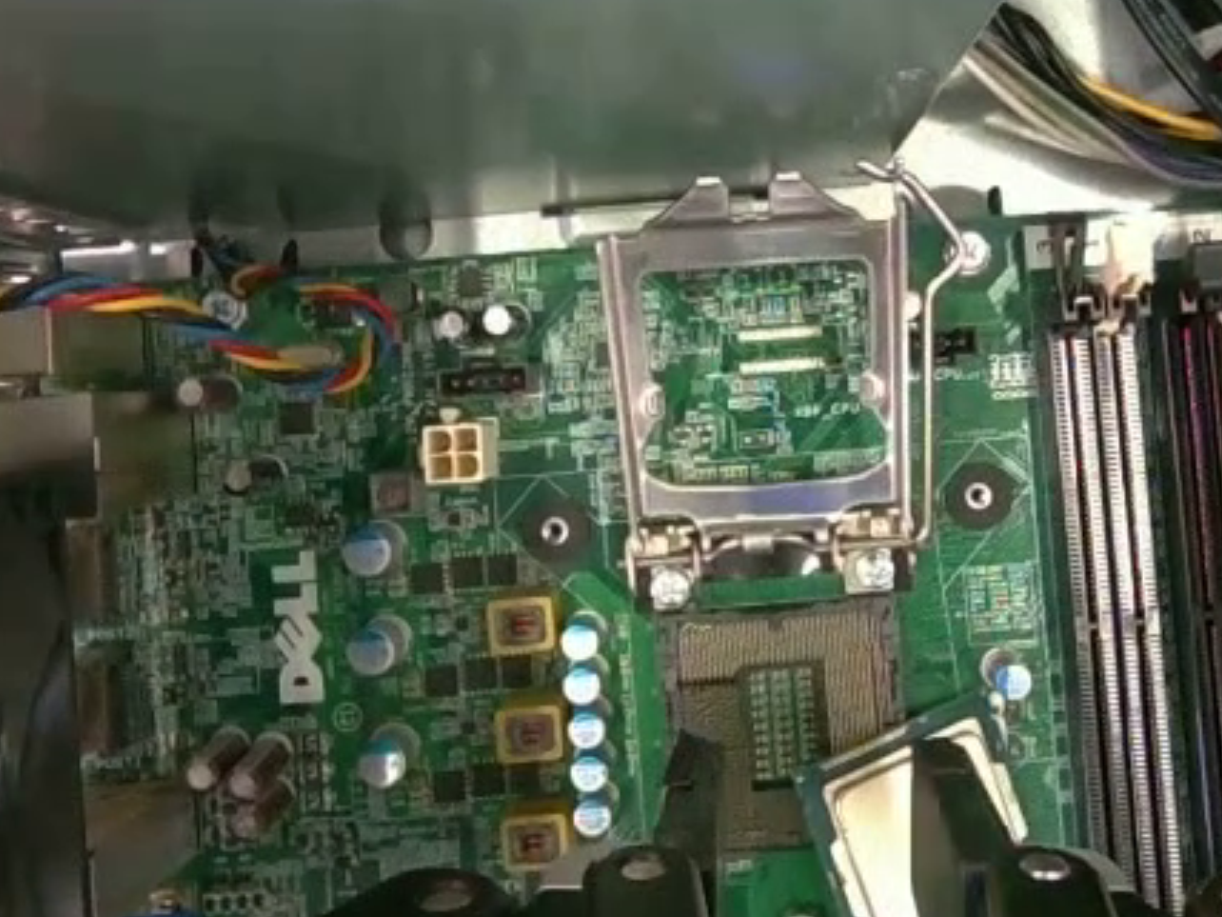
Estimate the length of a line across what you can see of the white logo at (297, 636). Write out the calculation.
Actual span ≈ 2.4 cm
Edges: (293, 567), (302, 704)
Span in the image = √((302 - 293)² + (704 - 567)²) = 137 px
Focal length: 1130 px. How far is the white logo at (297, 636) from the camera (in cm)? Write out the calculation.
Distance from the camera = focal length × actual span / span in the image = 1130 × 2.4 / 137 = 19.8 cm
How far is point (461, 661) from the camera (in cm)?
19.8
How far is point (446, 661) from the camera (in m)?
0.198
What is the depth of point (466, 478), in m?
0.190
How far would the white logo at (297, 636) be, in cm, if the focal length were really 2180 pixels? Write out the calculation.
Distance from the camera = focal length × actual span / span in the image = 2180 × 2.4 / 137 = 38.2 cm
